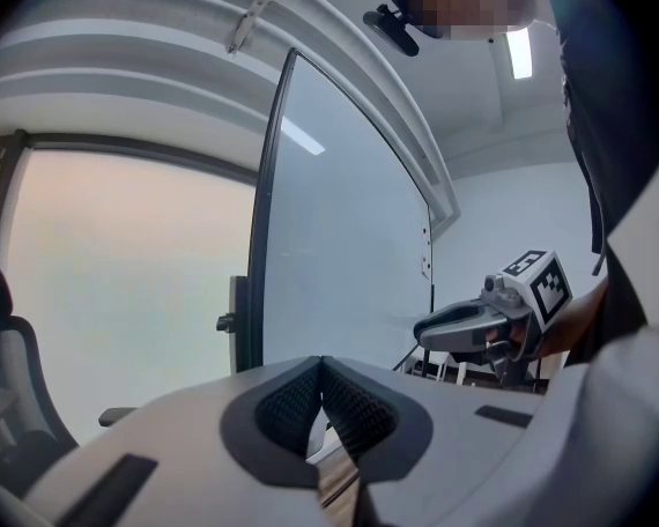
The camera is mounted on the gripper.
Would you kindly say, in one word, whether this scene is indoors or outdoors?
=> Indoors
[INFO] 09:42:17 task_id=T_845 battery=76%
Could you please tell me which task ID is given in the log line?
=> The task ID is T_845.
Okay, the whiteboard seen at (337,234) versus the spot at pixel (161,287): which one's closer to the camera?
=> Out of the whiteboard seen at (337,234) and the spot at pixel (161,287), closest to the camera is the whiteboard seen at (337,234).
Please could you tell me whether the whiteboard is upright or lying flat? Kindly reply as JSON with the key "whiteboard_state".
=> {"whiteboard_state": "upright"}
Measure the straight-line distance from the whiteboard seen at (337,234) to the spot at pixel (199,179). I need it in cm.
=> The real-world distance between the whiteboard seen at (337,234) and the spot at pixel (199,179) is approximately 88.1 cm.
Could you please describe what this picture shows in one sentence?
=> A wide-angle view over a gripper's dark jaws shows a dark-framed whiteboard, a bright frosted panel, part of a chair, and a person holding a grey gripper device with a black-and-white patterned cube on it.
